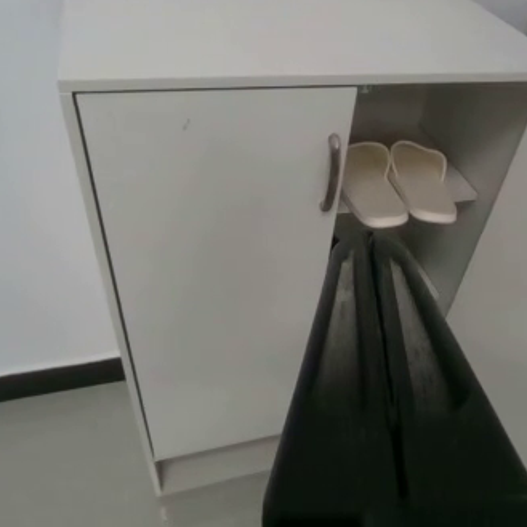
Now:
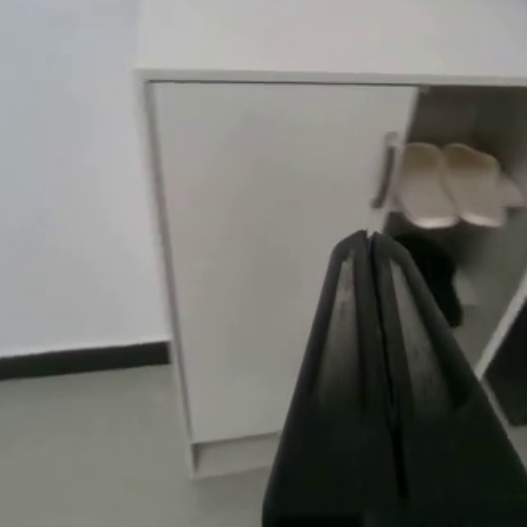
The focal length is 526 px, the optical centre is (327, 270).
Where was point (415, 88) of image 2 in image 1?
[357, 89]
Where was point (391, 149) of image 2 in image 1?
[335, 151]
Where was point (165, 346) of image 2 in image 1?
[117, 363]
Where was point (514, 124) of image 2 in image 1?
[460, 118]
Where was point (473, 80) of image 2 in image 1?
[412, 78]
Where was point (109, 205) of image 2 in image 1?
[52, 221]
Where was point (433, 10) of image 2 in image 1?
[371, 8]
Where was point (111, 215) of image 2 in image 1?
[55, 231]
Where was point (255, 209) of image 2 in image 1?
[200, 218]
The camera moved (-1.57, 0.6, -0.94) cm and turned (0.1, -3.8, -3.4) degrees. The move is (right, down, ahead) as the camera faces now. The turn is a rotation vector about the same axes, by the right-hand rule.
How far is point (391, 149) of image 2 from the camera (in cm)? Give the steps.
Match in image 1: (335, 151)
Lens distortion: small
Corrected for the turn = (335, 151) rotated by (-0.1, 3.8, 3.4) degrees = (377, 153)
Parallax in x = 377 − 391 = -14 px
Pixels from centre = 377 − 327 = 50 px
Depth = (focal length × move right − pixels from centre × move ahead) / parallax = (526 × (-1.57) − 50 × (-0.94)) / (-14) = (-825.82 − (-47)) / (-14) = -778.82 / (-14) = 55.6 cm
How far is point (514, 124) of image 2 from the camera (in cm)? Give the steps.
Match in image 1: (460, 118)
Lens distortion: small
Corrected for the turn = (460, 118) rotated by (-0.1, 3.8, 3.4) degrees = (507, 125)
Parallax in x = 507 − 514 = -7 px, too small to triangulate
Estimated depth ≈ 78.9 cm
